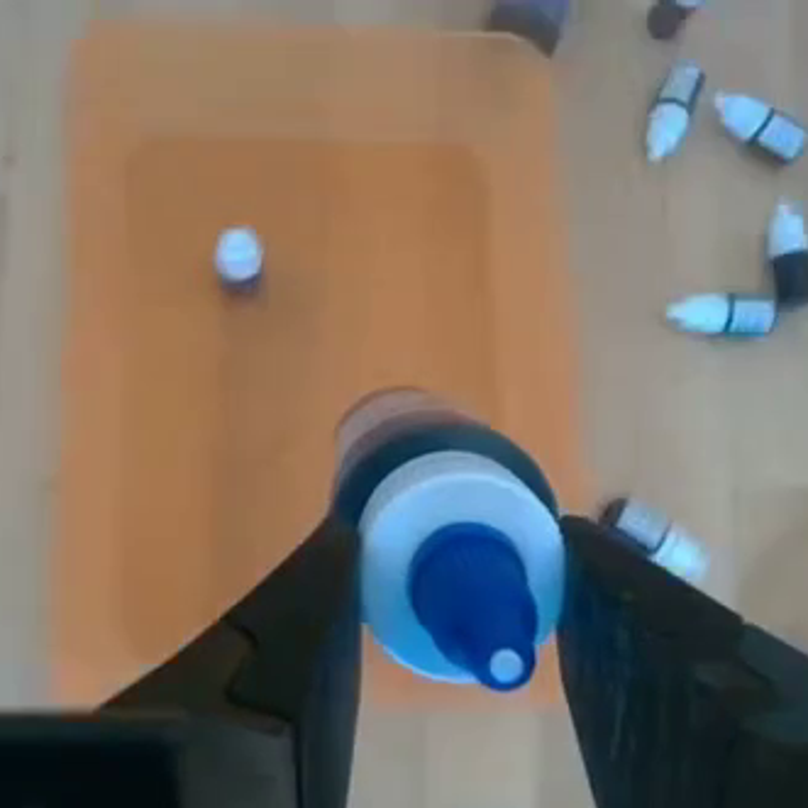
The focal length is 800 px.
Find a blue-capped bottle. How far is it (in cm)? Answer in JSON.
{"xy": [447, 501], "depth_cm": 9.8}
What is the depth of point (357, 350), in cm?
35.2
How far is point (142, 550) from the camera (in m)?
0.327
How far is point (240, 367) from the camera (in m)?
0.344
